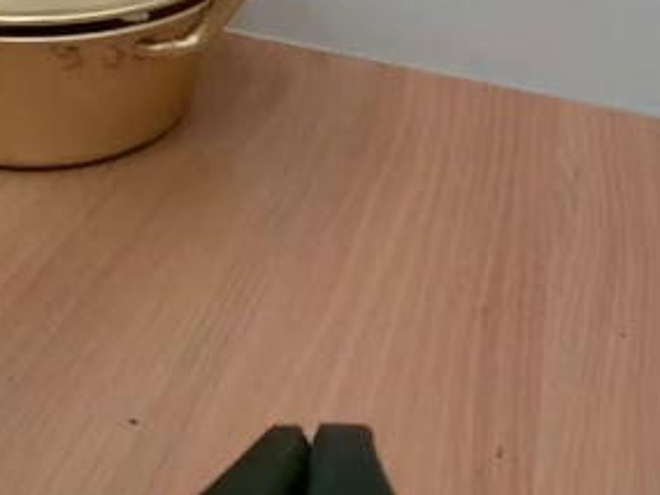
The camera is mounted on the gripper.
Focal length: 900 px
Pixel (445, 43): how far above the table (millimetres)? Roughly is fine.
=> 15 mm.
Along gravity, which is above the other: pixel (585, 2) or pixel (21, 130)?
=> Pixel (585, 2).
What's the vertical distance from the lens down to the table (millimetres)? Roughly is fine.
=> 220 mm.
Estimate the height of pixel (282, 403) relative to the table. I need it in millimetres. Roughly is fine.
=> 0 mm.
